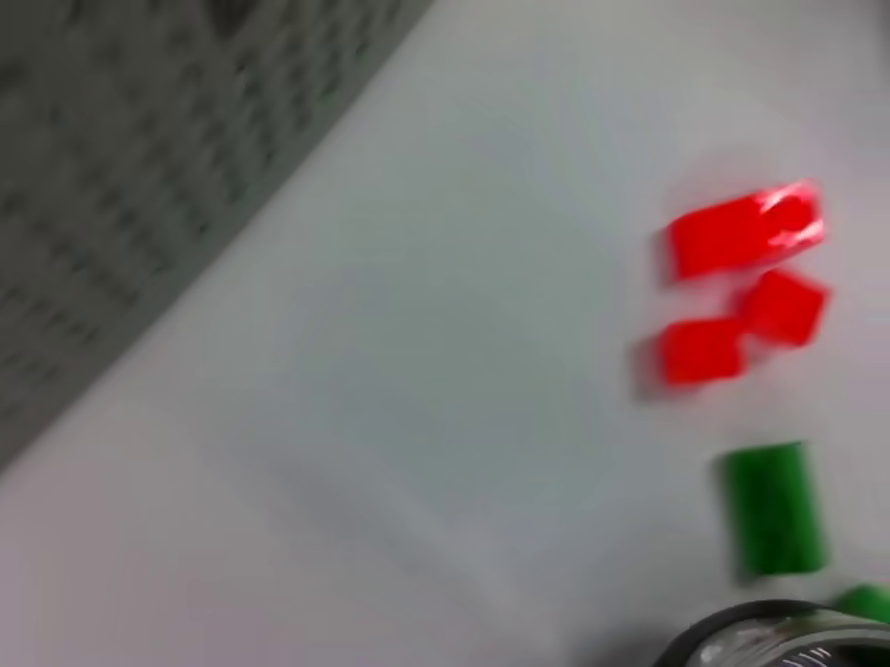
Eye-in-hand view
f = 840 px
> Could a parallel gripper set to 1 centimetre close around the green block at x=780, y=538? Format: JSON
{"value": false}
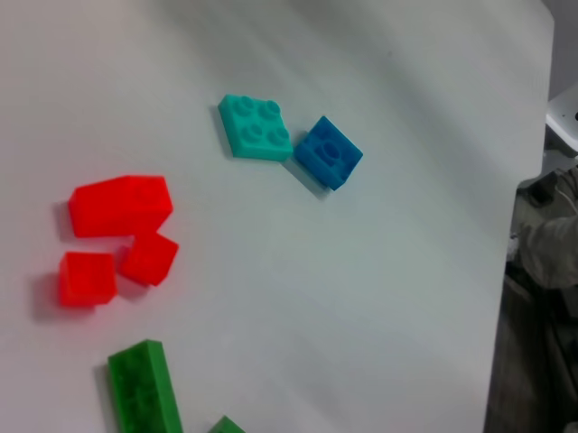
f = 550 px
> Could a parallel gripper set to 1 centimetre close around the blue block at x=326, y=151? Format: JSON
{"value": false}
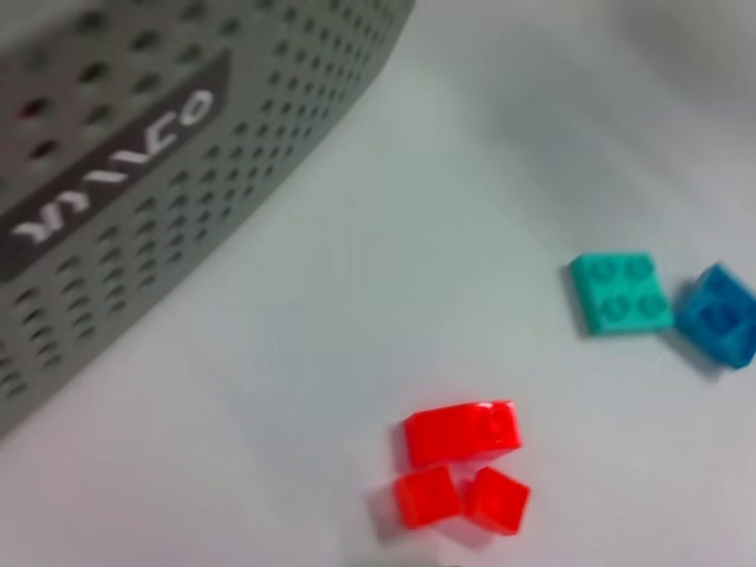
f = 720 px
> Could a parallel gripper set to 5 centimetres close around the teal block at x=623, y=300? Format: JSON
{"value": true}
